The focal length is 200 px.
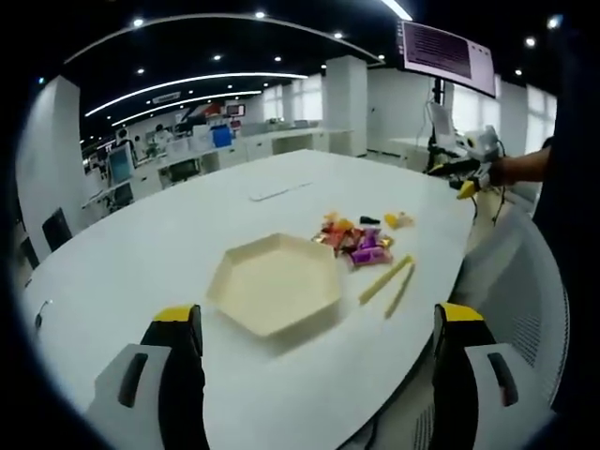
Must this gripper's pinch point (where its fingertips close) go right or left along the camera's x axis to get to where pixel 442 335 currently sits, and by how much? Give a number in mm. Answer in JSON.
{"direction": "right", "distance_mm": 65}

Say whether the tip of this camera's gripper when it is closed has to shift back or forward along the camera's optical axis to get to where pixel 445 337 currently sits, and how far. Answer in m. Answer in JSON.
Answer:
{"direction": "back", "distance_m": 0.060}

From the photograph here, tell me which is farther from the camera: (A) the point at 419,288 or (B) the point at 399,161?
(B) the point at 399,161

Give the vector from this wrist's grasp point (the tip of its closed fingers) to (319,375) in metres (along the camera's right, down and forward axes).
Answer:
(0.009, 0.130, 0.059)

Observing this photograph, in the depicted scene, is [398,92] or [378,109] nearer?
[398,92]

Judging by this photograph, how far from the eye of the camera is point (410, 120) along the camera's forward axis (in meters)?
3.987

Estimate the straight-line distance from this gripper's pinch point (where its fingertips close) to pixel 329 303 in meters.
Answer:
0.138

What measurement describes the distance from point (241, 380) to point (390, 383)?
178 mm

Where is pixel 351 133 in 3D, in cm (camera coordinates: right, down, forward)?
(85.5, -205.9, 417.7)

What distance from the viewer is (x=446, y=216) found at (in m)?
0.502

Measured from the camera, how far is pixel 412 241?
0.407 meters

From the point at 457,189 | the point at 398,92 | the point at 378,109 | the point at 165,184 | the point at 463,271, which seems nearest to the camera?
the point at 463,271

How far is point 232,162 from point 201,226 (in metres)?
2.137

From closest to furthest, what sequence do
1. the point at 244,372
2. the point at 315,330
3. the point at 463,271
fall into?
the point at 244,372, the point at 315,330, the point at 463,271

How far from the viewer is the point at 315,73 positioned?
15.546 feet

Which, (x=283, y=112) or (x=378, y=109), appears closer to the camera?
(x=378, y=109)

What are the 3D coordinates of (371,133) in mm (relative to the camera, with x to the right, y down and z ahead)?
(1579, -2445, 4861)

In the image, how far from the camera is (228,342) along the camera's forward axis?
0.713ft

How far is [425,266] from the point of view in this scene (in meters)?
0.334

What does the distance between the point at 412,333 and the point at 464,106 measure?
4779mm

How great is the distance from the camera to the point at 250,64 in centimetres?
386.5

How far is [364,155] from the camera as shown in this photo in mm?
4710

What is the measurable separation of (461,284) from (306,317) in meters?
0.297

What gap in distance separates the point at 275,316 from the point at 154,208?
0.754 meters

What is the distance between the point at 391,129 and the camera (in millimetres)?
4432

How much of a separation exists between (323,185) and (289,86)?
650.8 cm

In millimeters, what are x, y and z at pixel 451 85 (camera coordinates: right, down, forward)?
(1524, -1522, 1383)
